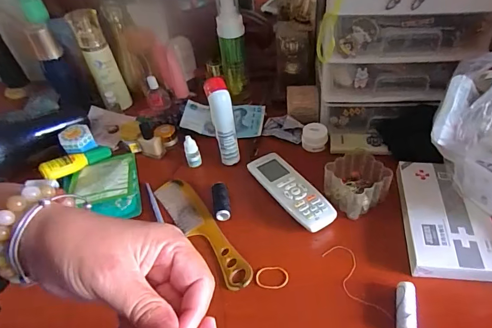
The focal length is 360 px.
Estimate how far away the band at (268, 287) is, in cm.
43.6
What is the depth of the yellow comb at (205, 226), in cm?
48.8
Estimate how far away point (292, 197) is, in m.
0.501
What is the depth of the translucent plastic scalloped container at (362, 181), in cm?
50.6
